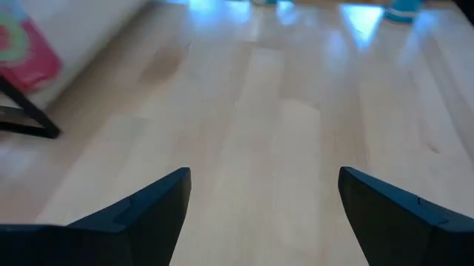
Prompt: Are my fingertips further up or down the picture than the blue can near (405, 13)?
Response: down

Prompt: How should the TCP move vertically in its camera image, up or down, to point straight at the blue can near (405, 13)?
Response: up

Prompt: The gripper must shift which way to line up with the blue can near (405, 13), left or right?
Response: right

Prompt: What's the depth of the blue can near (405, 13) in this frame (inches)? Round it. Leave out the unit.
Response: 14

